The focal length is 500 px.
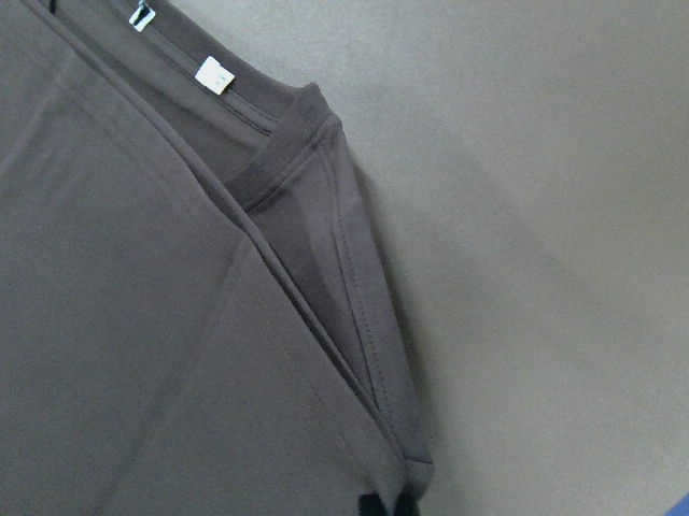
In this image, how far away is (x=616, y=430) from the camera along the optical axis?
21.1 cm

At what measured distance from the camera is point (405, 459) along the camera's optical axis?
188 millimetres

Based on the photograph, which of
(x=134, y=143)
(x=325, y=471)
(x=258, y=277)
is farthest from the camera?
(x=134, y=143)

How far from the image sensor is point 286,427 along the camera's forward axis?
213 mm

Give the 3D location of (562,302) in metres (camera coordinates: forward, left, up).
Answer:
(0.217, -0.094, -0.020)

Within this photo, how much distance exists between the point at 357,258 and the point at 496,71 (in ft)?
0.349

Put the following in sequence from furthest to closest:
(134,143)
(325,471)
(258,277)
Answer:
(134,143)
(258,277)
(325,471)

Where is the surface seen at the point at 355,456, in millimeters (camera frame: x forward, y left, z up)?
(198, -4, -80)

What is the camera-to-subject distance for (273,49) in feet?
0.800

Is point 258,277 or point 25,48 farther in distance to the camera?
point 25,48

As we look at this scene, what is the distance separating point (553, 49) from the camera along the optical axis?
223 mm

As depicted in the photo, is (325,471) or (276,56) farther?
(276,56)

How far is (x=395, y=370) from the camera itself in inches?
7.97

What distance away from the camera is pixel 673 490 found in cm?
20.6

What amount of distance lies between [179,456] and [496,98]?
220 millimetres

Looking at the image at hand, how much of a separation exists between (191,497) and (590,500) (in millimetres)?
176

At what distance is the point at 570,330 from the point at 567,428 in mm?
42

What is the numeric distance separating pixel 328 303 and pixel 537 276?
9.3cm

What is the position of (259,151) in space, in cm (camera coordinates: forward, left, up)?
(23.7, 4.1, 5.0)

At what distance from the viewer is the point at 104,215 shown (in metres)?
0.254

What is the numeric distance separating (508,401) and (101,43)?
27.1cm

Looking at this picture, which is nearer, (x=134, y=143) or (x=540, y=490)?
(x=540, y=490)

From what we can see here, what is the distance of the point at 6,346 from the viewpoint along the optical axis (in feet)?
0.849
